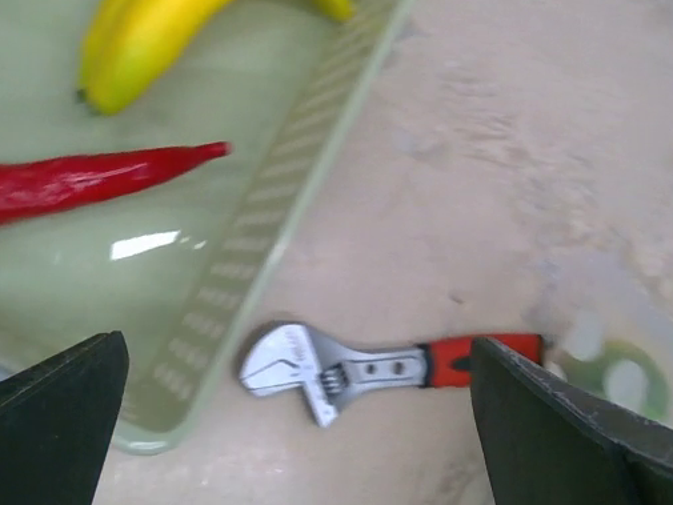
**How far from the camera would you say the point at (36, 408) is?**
Roughly 10.0 cm

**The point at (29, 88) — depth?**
Roughly 28.2 cm

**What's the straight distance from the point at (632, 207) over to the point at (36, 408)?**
Roughly 49.8 cm

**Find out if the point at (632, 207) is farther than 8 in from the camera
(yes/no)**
Yes

